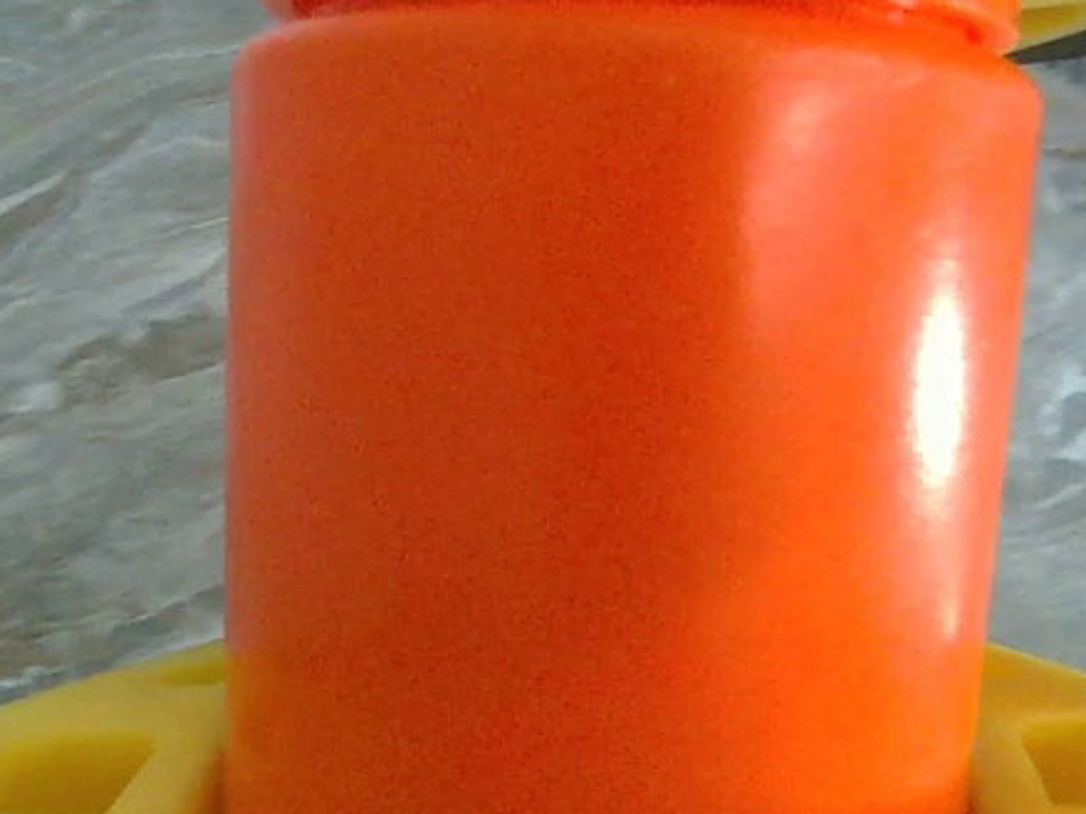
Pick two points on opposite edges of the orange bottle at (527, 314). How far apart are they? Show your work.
True size ~ 4.8 cm
Opposite edges: (234, 309), (1018, 323)
Apparent size = sqrt((1018 - 234)**2 + (323 - 309)**2) = 784 px
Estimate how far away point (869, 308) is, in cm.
5.2
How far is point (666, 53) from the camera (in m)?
0.05
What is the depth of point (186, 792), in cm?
6.1
